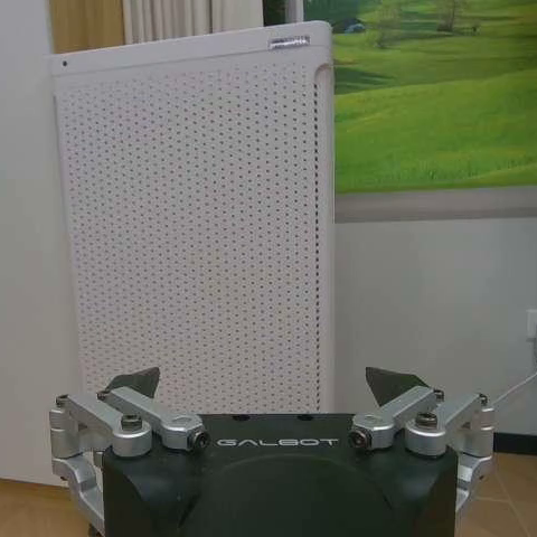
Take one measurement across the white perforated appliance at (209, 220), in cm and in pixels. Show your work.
Physical size ~ 53.6 cm
Endpoints: (68, 226), (332, 216)
Size in the image = sqrt((332 - 68)**2 + (226 - 216)**2) = 264 px
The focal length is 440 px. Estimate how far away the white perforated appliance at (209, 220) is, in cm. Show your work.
Distance from the camera = focal length * physical size / size in the image = 440 * 53.6 / 264 = 89.3 cm
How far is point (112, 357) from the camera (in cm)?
93.8
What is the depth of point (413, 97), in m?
1.202
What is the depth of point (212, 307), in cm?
86.6
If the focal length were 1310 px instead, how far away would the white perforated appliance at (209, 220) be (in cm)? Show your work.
Distance from the camera = focal length * physical size / size in the image = 1310 * 53.6 / 264 = 266.0 cm
